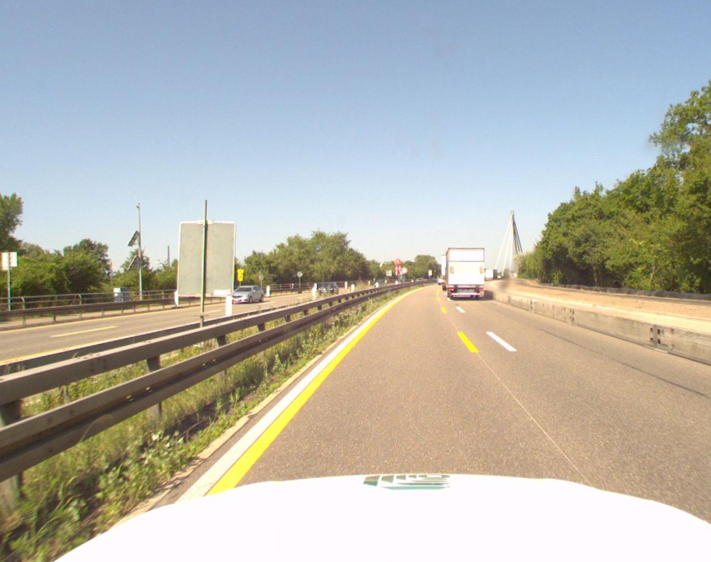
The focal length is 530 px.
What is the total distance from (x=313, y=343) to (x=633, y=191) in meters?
55.6

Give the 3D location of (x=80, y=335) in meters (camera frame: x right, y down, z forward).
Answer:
(-10.12, 1.99, 20.73)

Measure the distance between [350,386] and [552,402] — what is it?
2729 millimetres

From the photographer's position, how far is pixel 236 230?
39.2 feet

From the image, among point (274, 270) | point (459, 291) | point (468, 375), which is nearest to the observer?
point (468, 375)

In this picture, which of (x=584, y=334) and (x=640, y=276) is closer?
(x=584, y=334)

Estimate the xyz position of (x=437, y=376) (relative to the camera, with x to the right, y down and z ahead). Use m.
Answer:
(1.26, 1.41, 7.93)

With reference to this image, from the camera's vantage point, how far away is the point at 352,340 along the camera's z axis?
12773mm

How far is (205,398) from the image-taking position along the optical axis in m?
6.85

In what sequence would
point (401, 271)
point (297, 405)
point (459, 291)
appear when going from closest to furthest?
point (297, 405), point (459, 291), point (401, 271)

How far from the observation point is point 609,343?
11.3 m

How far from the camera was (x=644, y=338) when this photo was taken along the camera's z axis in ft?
35.8

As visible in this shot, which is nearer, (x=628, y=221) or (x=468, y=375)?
(x=468, y=375)

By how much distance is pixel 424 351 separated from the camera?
10.7 m

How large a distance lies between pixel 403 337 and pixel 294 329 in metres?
3.48

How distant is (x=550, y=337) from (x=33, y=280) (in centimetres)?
3046

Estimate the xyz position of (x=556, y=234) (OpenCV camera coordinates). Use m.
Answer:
(20.26, -4.61, 51.57)

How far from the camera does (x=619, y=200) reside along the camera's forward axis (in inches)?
1887

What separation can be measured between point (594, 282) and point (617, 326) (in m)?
39.2

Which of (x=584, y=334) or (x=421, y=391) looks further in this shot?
(x=584, y=334)

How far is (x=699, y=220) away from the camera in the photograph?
27.2m

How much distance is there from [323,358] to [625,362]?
5392 mm

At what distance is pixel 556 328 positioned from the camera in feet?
48.6
